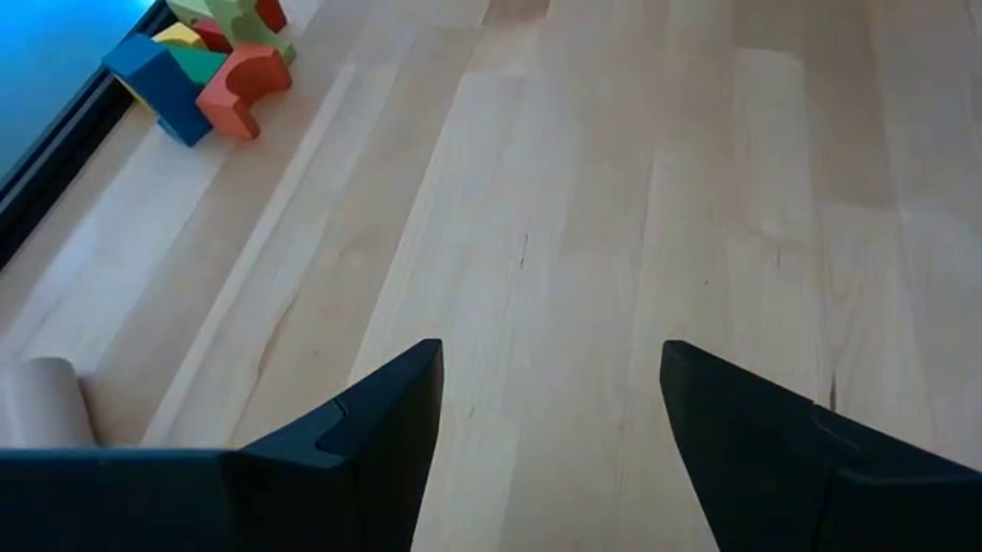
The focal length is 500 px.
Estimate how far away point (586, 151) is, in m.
0.319
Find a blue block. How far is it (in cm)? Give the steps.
Location: (141, 62)
Endpoints: (148, 102), (182, 71)
Apparent size = √((182 − 148)² + (102 − 71)²) = 46 px
True size ≈ 2.9 cm
Depth = focal length × true size ÷ apparent size = 500 × 2.9 ÷ 46 = 31.5 cm
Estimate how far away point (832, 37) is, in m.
0.354
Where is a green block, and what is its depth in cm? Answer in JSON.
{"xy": [200, 62], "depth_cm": 33.9}
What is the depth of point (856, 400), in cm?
23.8
